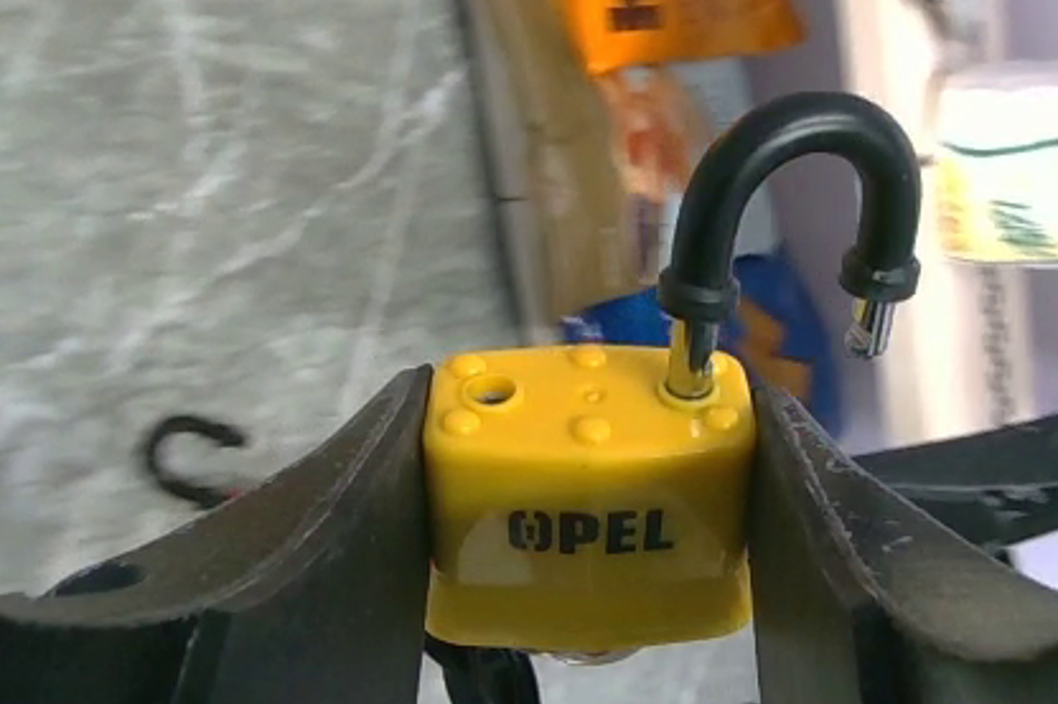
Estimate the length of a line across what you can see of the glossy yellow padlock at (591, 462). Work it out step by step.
Actual size ≈ 4.3 cm
Endpoints: (591, 344), (591, 656)
Apparent size = 656 − 344 = 312 px
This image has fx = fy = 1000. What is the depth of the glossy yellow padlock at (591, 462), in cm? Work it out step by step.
Depth = focal length × actual size ÷ apparent size = 1000 × 4.3 ÷ 312 = 13.8 cm
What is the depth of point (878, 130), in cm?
12.2
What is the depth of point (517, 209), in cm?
53.8
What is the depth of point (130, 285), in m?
0.376
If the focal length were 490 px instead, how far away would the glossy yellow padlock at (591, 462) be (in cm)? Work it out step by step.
Depth = focal length × actual size ÷ apparent size = 490 × 4.3 ÷ 312 = 6.8 cm
